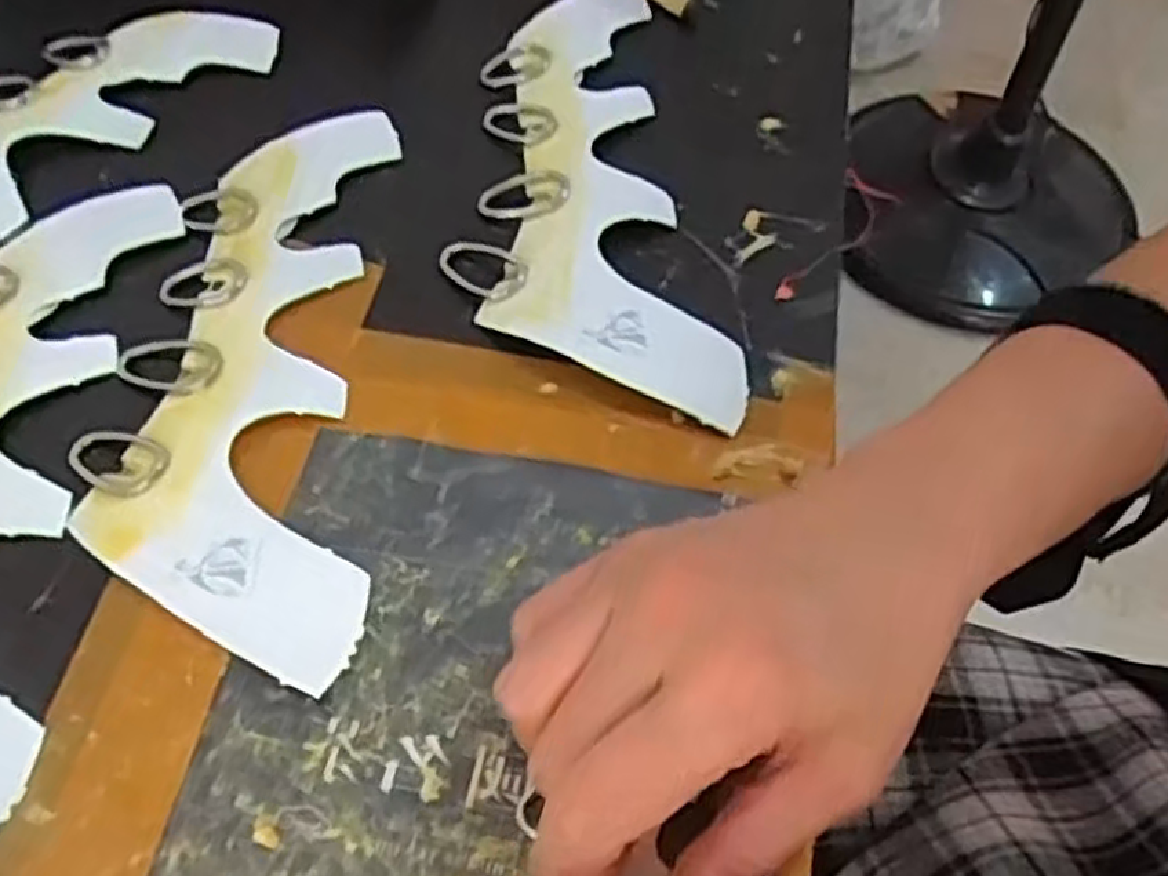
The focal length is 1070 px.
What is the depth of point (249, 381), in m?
0.343
